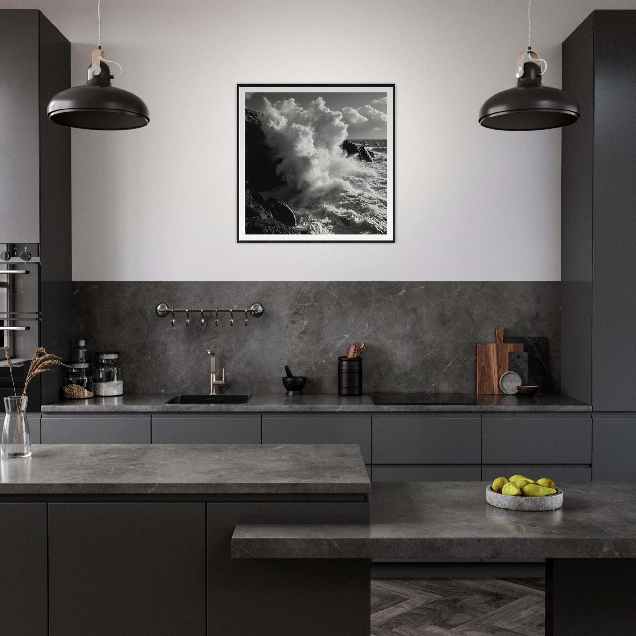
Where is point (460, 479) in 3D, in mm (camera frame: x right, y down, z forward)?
(863, 985, 3797)

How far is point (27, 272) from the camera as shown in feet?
12.8

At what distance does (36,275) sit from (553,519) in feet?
10.8

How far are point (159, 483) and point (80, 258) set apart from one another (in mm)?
2903

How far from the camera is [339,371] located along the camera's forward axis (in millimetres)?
4285

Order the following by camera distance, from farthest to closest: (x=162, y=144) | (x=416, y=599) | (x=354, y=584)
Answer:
(x=162, y=144) > (x=416, y=599) > (x=354, y=584)

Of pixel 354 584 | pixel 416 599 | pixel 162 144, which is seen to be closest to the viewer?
pixel 354 584

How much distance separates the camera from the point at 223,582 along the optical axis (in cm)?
205

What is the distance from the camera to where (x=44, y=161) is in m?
3.96

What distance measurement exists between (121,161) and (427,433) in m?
2.84

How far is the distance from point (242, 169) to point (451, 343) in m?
1.94

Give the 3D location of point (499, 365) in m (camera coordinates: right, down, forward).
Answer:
(1.29, 0.34, 4.44)

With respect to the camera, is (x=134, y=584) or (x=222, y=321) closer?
(x=134, y=584)

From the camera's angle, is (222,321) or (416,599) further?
(222,321)

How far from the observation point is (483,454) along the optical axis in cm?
382

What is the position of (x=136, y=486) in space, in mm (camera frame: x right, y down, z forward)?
(-586, 545, 2016)

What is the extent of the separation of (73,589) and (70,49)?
12.6ft

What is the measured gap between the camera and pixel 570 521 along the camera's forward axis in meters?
1.98

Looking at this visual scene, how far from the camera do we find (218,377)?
4.48m

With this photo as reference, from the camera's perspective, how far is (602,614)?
2.07m

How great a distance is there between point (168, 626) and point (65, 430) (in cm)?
205

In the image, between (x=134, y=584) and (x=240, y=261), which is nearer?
(x=134, y=584)

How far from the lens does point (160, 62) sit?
4.46 meters
